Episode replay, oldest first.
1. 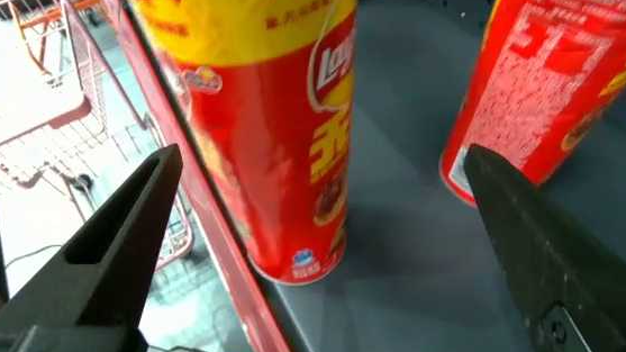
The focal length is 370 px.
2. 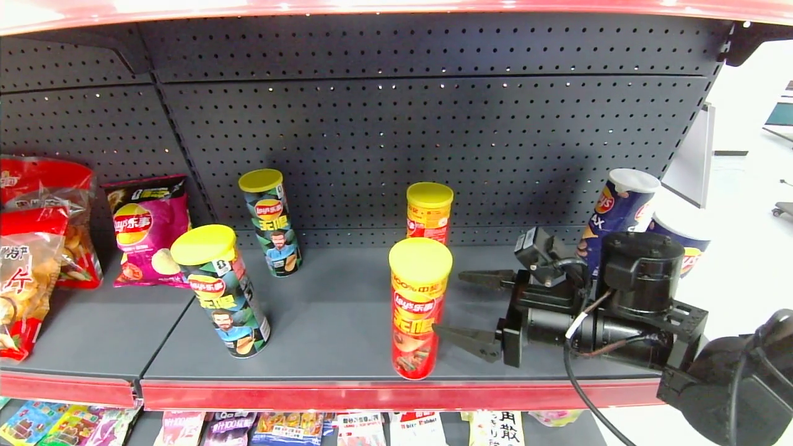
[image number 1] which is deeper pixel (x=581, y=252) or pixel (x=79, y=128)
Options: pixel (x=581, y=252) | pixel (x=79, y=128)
pixel (x=79, y=128)
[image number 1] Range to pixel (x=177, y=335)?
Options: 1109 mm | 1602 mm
1109 mm
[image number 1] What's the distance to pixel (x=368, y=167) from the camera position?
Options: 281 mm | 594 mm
281 mm
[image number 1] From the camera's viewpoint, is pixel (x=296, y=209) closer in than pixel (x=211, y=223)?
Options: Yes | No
Yes
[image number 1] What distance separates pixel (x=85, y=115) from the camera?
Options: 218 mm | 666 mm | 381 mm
666 mm
